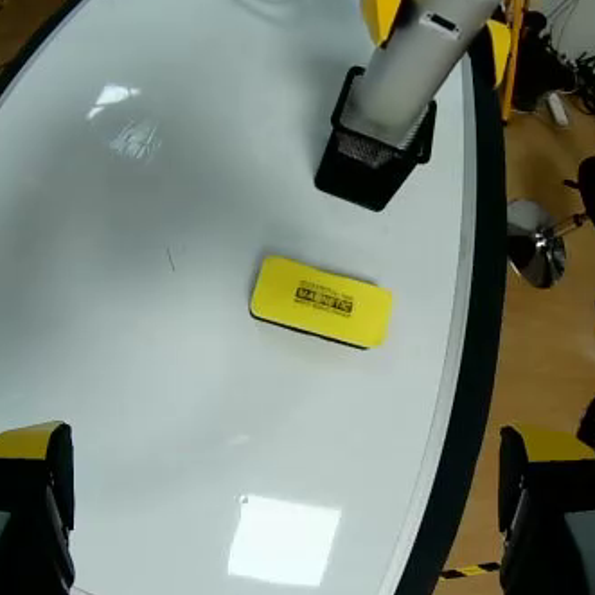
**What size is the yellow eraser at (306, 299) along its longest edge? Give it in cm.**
10.7

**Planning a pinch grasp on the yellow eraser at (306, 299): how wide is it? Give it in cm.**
4.8

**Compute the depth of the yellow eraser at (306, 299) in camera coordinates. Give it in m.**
0.292

